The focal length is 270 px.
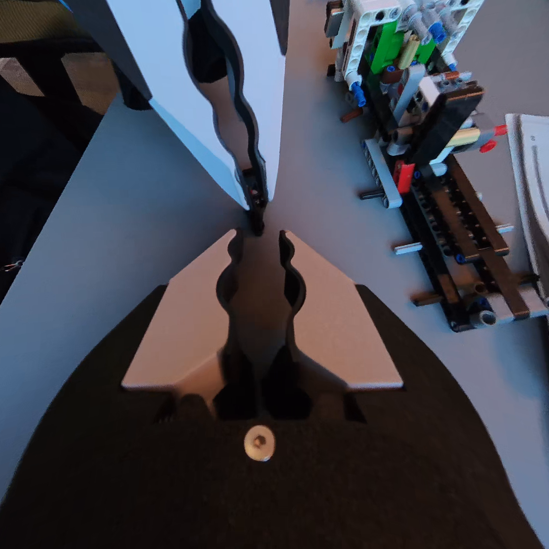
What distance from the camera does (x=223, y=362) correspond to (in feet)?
0.232

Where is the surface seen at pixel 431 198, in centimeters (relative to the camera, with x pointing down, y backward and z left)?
(-4.5, -15.5, -9.0)

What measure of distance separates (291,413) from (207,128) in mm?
145

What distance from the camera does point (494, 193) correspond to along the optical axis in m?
0.176

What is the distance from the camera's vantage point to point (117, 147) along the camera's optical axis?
192 millimetres

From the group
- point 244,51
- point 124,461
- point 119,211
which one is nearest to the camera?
point 124,461

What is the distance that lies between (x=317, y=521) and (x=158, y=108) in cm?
14.1

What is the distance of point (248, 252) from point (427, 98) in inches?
5.07

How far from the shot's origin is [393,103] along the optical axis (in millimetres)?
156

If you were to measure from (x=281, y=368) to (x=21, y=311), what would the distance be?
161 millimetres

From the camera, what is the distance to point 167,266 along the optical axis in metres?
0.165

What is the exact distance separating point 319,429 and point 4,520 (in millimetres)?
55

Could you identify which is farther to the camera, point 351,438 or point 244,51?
point 244,51

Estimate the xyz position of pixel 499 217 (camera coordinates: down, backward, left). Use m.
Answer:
(-0.037, -0.171, -0.141)

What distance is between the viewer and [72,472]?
0.163 ft

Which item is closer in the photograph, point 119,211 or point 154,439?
point 154,439

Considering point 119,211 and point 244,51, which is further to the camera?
point 119,211

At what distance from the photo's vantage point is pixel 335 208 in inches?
6.89

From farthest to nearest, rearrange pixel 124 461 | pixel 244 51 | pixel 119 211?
pixel 119 211, pixel 244 51, pixel 124 461

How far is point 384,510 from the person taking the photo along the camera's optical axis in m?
0.045

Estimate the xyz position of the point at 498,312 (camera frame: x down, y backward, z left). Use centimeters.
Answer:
(1.7, -13.2, -10.6)

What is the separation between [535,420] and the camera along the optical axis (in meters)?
0.140

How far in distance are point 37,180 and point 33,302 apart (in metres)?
0.185
